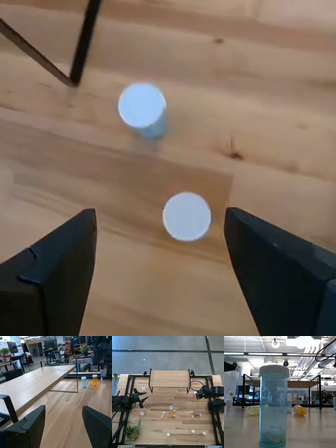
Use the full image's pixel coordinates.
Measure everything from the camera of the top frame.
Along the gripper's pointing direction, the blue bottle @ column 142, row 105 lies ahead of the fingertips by 8 cm.
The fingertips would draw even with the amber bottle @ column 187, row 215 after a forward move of 5 cm.
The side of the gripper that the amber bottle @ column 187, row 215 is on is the right.
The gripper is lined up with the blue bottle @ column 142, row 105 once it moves 1 cm left and 3 cm up.
